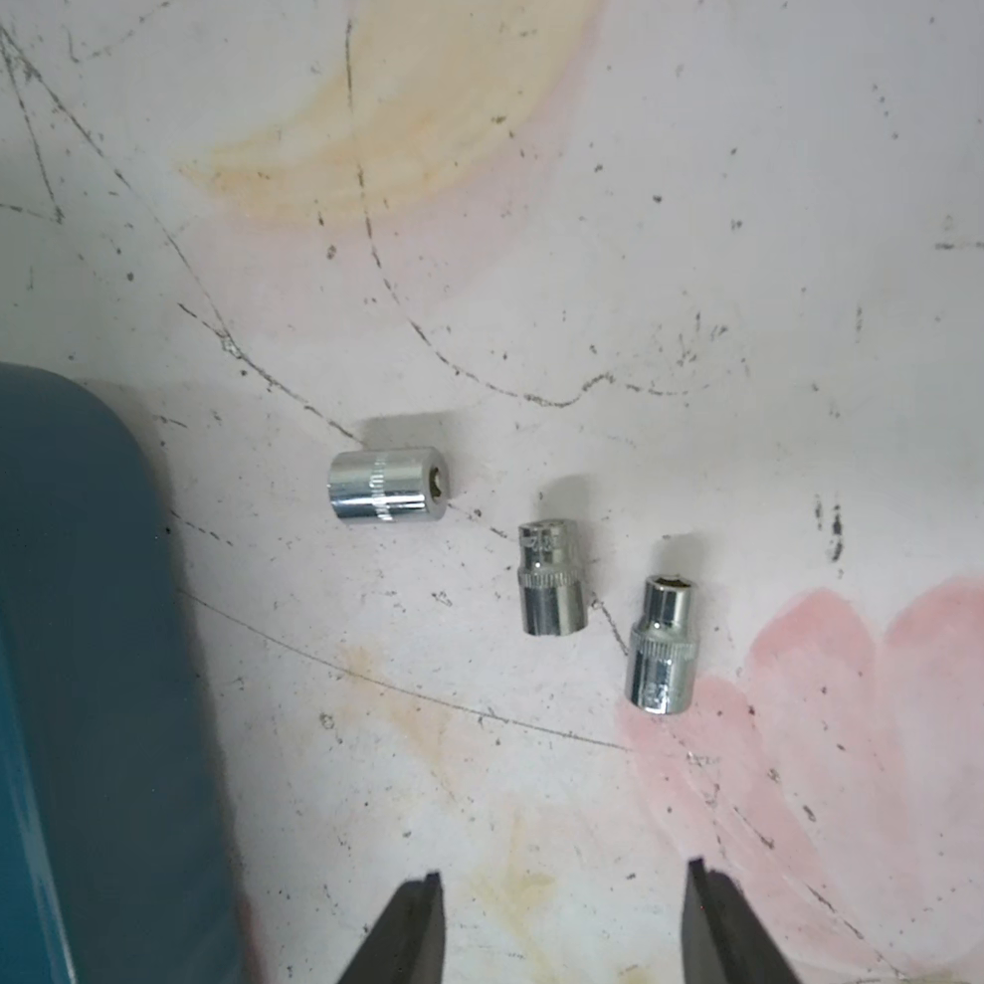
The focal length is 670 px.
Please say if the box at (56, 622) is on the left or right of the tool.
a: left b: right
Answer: a
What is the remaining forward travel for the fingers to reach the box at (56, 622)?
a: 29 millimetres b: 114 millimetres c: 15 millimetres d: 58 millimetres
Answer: d
